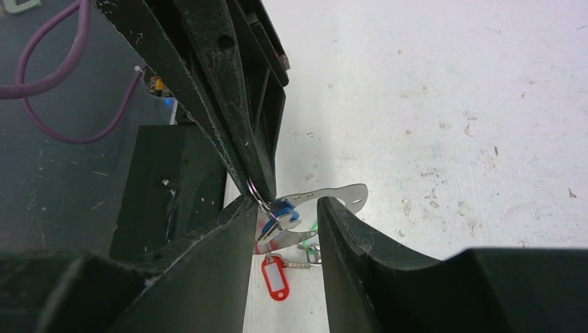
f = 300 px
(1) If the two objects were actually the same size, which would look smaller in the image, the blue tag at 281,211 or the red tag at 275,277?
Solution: the red tag
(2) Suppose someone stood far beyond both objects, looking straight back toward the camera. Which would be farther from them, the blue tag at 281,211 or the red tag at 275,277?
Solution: the blue tag
